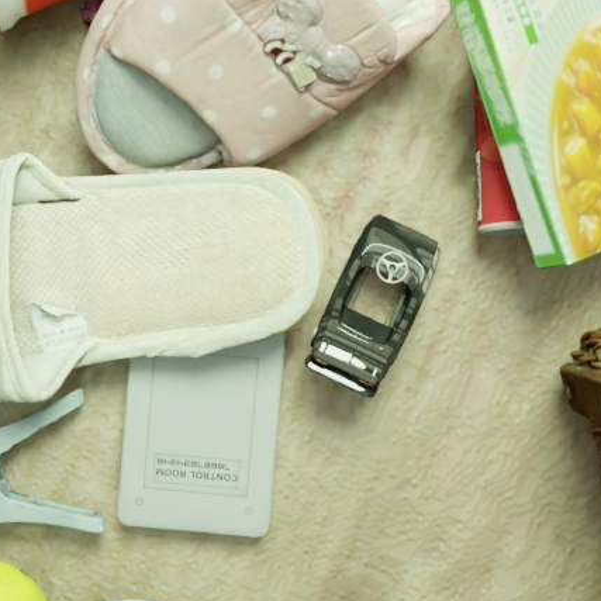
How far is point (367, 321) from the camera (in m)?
0.58
